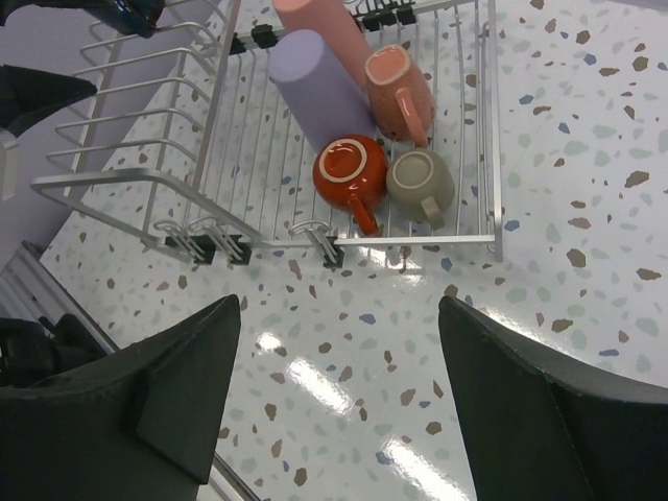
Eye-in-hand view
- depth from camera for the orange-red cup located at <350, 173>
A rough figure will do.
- Somewhere near 41 centimeters.
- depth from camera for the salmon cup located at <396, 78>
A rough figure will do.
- Somewhere near 39 centimeters.
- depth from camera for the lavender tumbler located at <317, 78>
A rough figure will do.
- Somewhere near 39 centimeters.
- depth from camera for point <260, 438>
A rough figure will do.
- Somewhere near 47 centimeters.
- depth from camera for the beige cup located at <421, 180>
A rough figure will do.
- Somewhere near 39 centimeters.
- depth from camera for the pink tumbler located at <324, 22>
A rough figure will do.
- Somewhere near 42 centimeters.
